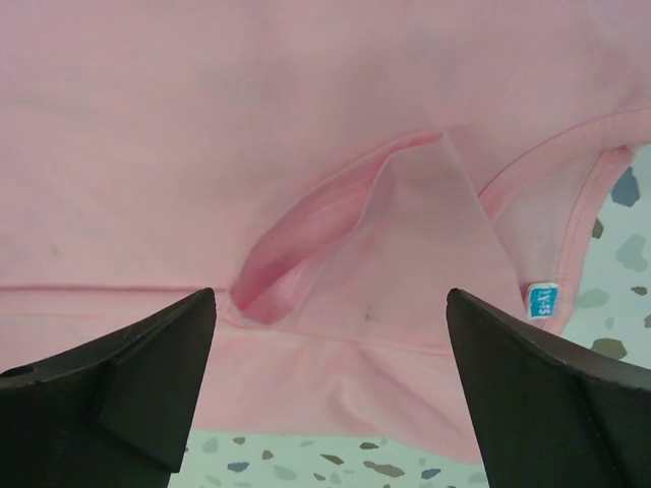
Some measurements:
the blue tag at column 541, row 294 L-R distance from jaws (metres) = right: 0.118
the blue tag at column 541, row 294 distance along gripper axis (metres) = 0.042
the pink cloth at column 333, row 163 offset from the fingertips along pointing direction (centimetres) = 8.4
